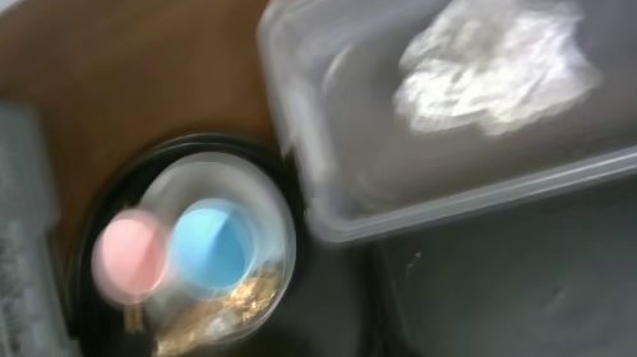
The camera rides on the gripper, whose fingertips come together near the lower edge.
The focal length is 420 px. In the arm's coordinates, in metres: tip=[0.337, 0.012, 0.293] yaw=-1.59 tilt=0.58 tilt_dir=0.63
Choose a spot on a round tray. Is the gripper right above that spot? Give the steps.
Round tray: pixel (307, 348)
Spot straight below the gripper: (386, 248)
Offset right in the picture ~ -0.074 m
Offset up in the picture ~ -0.099 m
Picture right, in the arm's axes = (cos(yaw), sin(yaw)) = (cos(-1.59), sin(-1.59)) = (-0.019, -1.000)
Picture up, in the arm's axes = (-sin(yaw), cos(yaw)) = (1.000, -0.019)
Move = offset right * picture right + offset up * picture up = -0.074 * (-0.019, -1.000) + (-0.099) * (1.000, -0.019) = (-0.098, 0.076) m
Target = tip + move = (0.337, 0.012) + (-0.098, 0.076) = (0.239, 0.088) m
Length of the move = sqrt((-0.098)**2 + 0.076**2) = 0.124 m
Lined up (within 0.02 m)? 0.124 >= 0.02, so no
